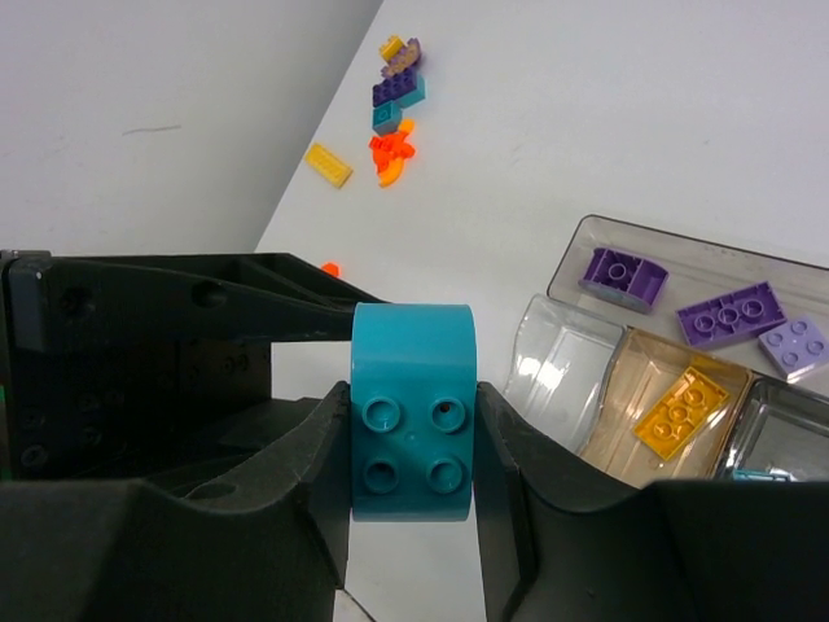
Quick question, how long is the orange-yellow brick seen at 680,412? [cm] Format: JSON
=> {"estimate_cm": 6.6}
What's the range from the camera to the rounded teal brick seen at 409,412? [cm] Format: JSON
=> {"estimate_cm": 12.8}
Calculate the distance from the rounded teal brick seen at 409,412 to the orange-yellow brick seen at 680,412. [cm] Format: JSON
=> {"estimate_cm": 30.9}
